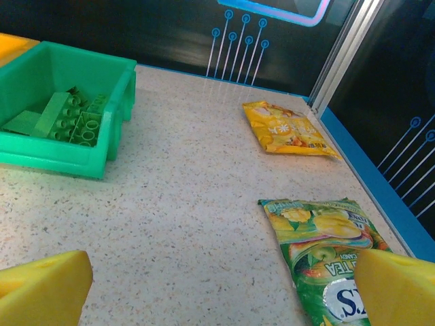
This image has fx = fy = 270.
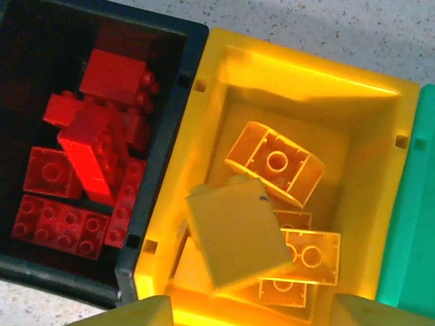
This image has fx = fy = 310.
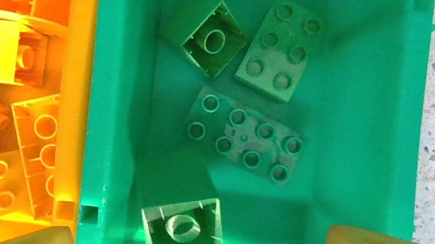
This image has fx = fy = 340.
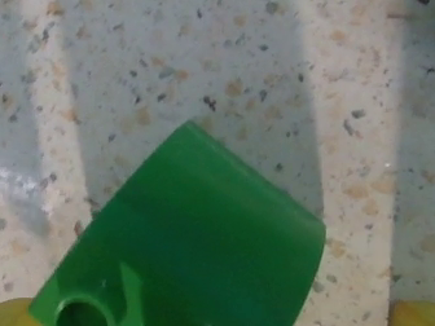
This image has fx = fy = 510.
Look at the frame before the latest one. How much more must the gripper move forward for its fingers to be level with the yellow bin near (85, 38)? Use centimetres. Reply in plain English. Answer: I'd say 5.6 cm.
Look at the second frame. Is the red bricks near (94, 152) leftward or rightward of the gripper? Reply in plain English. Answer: left
